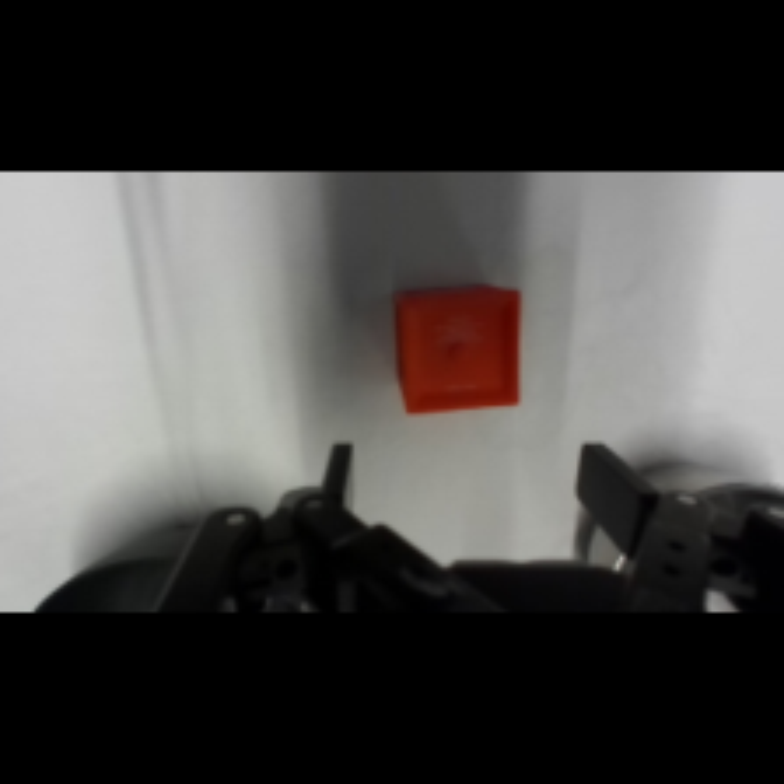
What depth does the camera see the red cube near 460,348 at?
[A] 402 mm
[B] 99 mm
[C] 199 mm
C
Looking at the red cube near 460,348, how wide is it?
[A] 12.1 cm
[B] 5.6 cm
B
